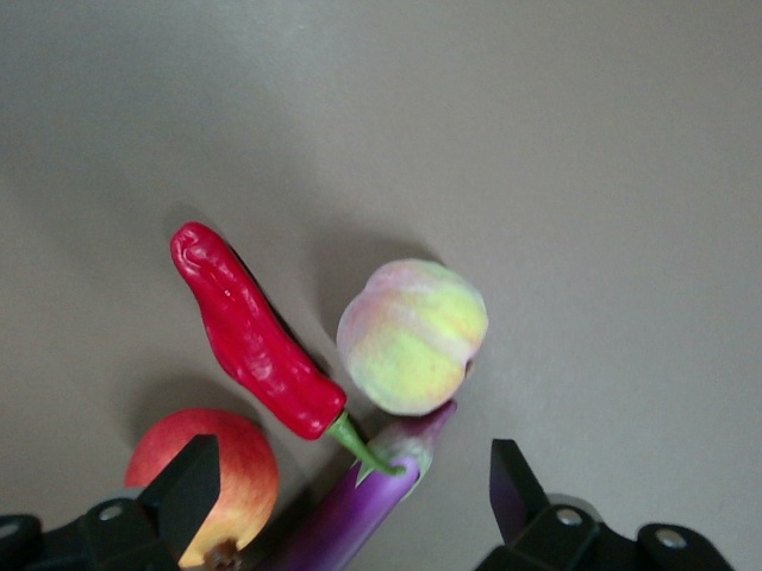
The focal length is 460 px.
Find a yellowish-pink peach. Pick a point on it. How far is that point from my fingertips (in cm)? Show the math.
Where the fingertips would meet: at (355, 464), depth: about 16.4 cm
Yellowish-pink peach: at (413, 338), depth: about 20.9 cm
Ahead = object depth - fingertip depth = 20.9 - 16.4 = 4.5 cm
Right of the fingertips: about 2.3 cm
Down from the fingertips: about -4.1 cm
Total distance = sqrt(ahead^2 + right^2 + down^2) = sqrt(4.5^2 + 2.3^2 + (-4.1)^2) = 6.5 cm
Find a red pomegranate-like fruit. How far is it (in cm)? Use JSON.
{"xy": [248, 476], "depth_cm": 22.9}
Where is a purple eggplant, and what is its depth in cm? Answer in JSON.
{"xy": [357, 512], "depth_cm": 26.2}
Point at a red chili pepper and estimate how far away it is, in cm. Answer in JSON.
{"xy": [255, 340], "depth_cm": 24.6}
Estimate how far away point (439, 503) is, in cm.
30.3
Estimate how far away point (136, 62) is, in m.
0.243
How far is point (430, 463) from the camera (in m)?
0.298
